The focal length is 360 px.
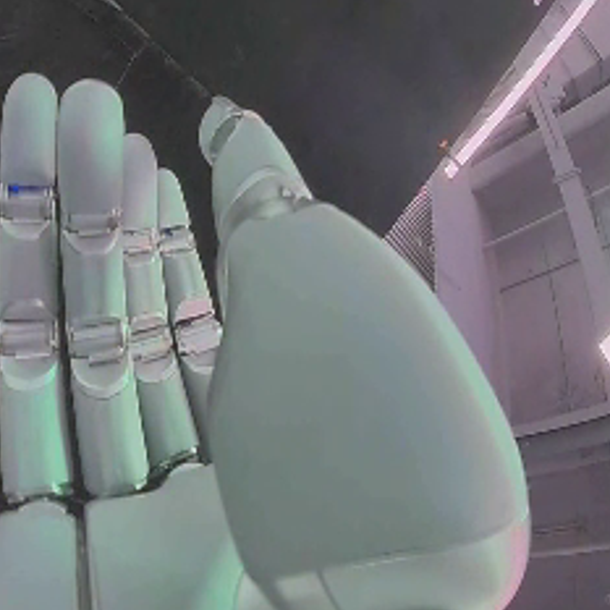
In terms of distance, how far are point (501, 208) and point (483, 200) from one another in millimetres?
197

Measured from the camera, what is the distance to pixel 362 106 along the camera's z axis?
0.99 metres

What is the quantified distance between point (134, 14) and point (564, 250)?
3031 millimetres

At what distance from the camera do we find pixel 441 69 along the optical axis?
975 mm

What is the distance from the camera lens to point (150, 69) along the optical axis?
2.494 feet

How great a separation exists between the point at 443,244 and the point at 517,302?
95.6 centimetres

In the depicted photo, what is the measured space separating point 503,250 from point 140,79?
9.806ft

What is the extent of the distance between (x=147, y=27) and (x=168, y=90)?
0.15 metres

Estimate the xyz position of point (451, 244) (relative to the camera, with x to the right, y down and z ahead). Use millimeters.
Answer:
(1021, -313, 2332)

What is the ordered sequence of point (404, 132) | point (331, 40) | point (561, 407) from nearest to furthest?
point (331, 40), point (404, 132), point (561, 407)

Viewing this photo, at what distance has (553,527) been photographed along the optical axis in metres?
1.57

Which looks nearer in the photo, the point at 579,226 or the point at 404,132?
the point at 404,132

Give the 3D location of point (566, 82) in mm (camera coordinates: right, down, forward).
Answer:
(2490, -1542, 2517)

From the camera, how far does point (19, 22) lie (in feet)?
1.64

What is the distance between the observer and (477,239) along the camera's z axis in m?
2.77

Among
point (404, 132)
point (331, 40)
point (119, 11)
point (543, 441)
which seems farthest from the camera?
point (543, 441)

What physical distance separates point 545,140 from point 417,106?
190.0 centimetres

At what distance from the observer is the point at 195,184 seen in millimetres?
828

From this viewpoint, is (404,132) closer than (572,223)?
Yes

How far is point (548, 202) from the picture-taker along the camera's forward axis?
2517 mm

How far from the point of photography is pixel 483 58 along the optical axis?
3.202 feet

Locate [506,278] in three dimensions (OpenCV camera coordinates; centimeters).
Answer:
(170.6, -13.6, 273.7)

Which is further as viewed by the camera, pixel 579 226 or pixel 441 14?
pixel 579 226
